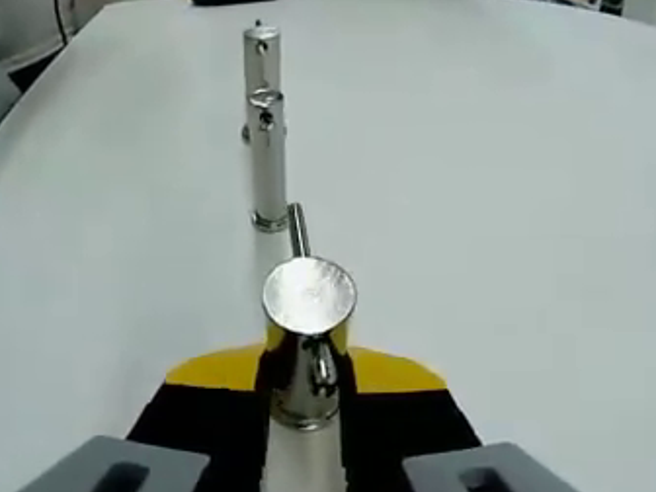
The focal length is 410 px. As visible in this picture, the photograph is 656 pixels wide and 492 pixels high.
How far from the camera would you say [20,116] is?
0.796 feet

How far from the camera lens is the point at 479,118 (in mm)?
265

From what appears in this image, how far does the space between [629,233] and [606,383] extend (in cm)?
10.3

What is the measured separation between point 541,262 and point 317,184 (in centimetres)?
11.9

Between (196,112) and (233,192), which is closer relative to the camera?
(233,192)

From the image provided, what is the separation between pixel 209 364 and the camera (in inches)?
4.02

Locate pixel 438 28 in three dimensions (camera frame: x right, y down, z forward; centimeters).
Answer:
(12.6, -23.0, 39.4)

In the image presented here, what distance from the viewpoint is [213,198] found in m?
0.197

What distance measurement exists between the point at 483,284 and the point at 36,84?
0.373 meters

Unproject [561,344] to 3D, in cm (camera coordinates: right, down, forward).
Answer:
(9.7, 4.5, 15.0)

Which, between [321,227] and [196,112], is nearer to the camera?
[321,227]

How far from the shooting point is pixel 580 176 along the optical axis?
0.227m

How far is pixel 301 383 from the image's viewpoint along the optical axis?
11.0 centimetres

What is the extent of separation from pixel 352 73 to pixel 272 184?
17.5cm

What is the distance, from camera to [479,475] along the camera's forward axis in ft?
0.204

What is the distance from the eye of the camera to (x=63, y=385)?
12.4 centimetres

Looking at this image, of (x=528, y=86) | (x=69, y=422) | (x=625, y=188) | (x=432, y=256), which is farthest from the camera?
(x=528, y=86)

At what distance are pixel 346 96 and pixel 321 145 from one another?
6.4 cm

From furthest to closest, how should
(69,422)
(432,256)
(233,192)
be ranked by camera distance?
1. (233,192)
2. (432,256)
3. (69,422)

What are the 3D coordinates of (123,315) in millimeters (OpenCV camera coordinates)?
(-79, 30, 149)

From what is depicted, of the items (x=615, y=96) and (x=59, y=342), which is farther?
(x=615, y=96)

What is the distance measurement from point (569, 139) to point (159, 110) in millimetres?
291

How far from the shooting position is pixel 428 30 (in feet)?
1.266
